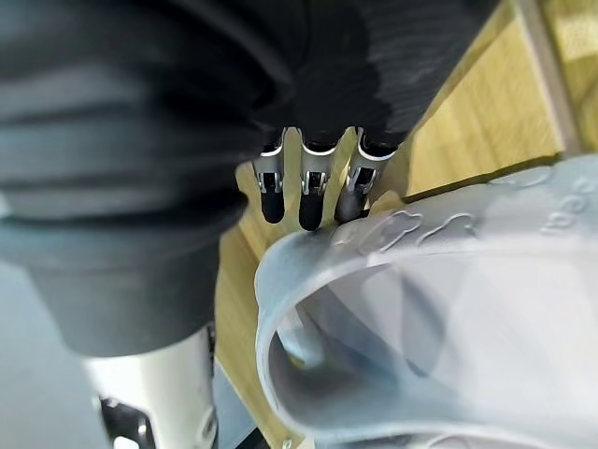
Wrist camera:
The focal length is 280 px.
need distance the spot at pixel <454, 423> to the spot at pixel <131, 363>
Answer in metres. Round it.
0.17m

Estimate the camera's range to the spot at pixel <459, 114>. Answer in metres. Round it.
0.14m

How far away does the spot at pixel <454, 423> sit from the point where this was shot? Answer in metres. Round it.
0.15m

Which of the two, the spot at pixel <260, 140> or the spot at pixel <461, 261>, is further from the camera?
The spot at pixel <461, 261>

Say which is more distant from the camera: the spot at pixel <483, 41> or the spot at pixel <131, 363>.
The spot at pixel <483, 41>

